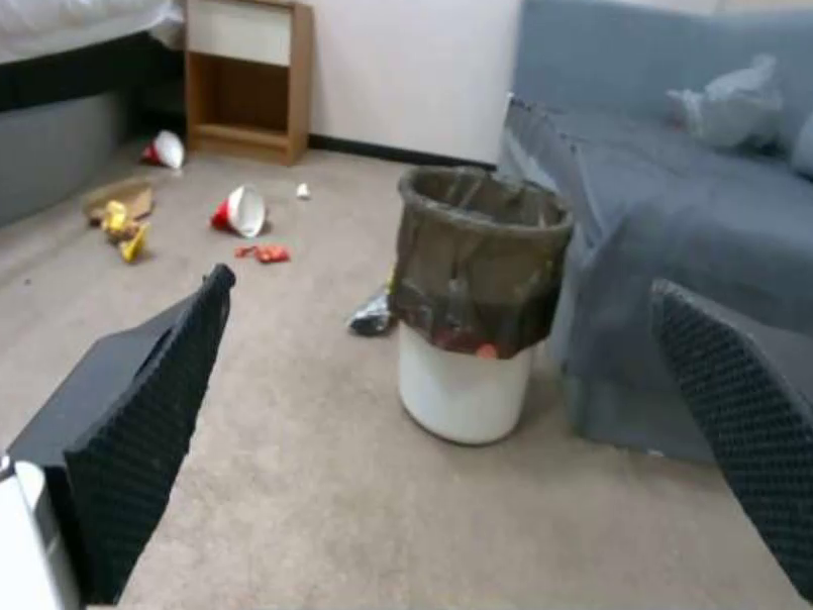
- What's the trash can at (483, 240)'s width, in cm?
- About 21.9 centimetres across.
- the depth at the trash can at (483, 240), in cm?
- Roughly 58.7 centimetres.
